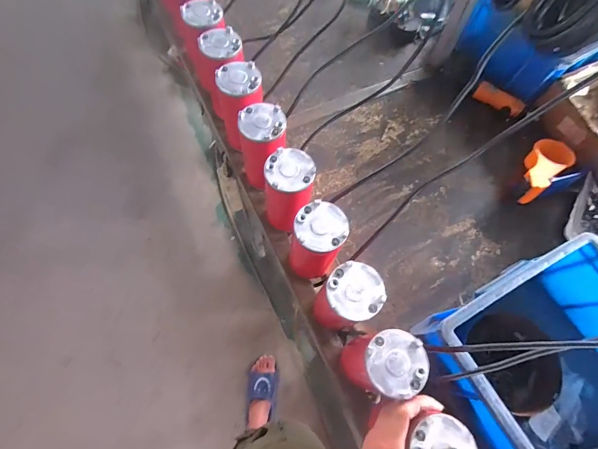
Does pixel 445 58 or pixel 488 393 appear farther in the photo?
pixel 445 58

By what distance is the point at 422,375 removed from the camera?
37.3cm

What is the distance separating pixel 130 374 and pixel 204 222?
3.197 feet

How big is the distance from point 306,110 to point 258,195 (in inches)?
10.08

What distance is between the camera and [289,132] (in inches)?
28.41

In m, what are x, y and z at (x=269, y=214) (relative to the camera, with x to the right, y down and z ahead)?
(-0.056, -0.019, 0.594)

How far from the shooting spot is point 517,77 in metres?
0.718

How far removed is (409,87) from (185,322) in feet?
5.690

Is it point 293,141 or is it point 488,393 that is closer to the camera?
point 488,393

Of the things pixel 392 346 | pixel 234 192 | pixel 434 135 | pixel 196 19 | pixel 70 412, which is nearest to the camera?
pixel 392 346

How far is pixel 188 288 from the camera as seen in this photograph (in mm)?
1753

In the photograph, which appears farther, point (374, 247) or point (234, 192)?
point (234, 192)

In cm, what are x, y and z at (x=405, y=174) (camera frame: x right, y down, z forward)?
(23.1, -10.9, 68.0)

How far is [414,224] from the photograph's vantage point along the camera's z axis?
0.639 m

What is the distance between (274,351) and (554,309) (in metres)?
0.992

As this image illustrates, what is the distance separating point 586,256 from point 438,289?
224mm

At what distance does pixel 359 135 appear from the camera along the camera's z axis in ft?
2.350

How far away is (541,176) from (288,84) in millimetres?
577

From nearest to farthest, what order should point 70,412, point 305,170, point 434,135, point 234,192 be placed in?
1. point 305,170
2. point 434,135
3. point 234,192
4. point 70,412

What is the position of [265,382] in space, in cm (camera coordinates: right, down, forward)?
(-12.8, 59.8, 118.8)

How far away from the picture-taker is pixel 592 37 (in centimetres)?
31.6

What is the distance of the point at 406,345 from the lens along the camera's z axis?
0.386m

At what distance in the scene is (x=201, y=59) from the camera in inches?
25.80
